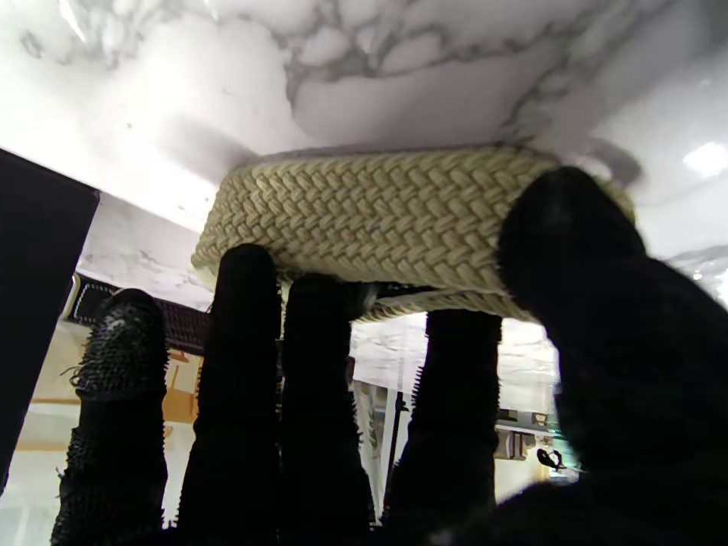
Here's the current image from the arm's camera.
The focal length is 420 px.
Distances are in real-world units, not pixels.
dist pixel (378, 54) to pixel (309, 55):
1.4 centimetres
real distance pixel (586, 137) to the roll seen at (380, 219):
5.2 centimetres
lens-to-roll seen at (380, 219) distance:
10.1 centimetres
distance from camera to pixel (378, 54):
8.6 centimetres
pixel (198, 119) camera range:
10.9 centimetres
larger camera distance pixel (586, 137) or pixel (152, 290):
pixel (152, 290)
range to pixel (29, 22):
8.1 centimetres
real distance pixel (432, 112) to pixel (152, 290):
29.0 centimetres
